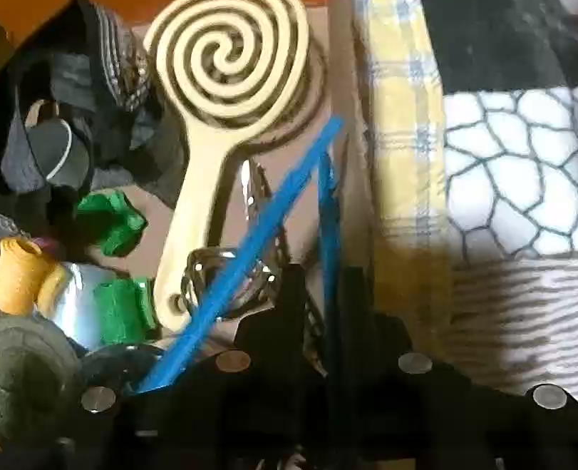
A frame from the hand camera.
Q1. Report the depth value at pixel (x=452, y=250).
A1. 0.209 meters

Q2. I want to know how far the cream wooden spiral paddle is from the camera.
A2. 0.200 meters

Q3. How far apart are pixel (x=425, y=265) and pixel (x=541, y=41) in real space, point to point?
A3. 0.155 meters

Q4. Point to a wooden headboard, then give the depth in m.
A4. Not in the image

